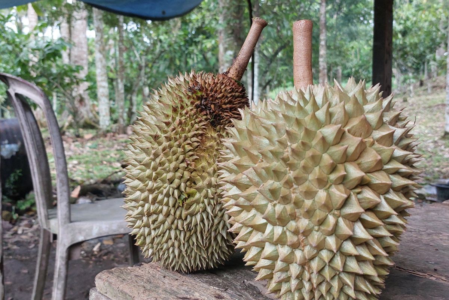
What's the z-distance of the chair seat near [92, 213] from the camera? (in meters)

approx. 2.308 meters

